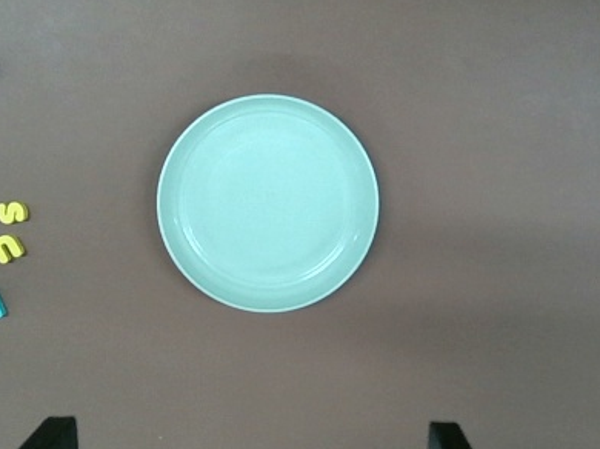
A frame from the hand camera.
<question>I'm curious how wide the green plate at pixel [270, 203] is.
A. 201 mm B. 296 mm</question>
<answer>A</answer>
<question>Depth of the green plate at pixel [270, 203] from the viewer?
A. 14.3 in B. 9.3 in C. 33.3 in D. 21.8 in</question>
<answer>D</answer>
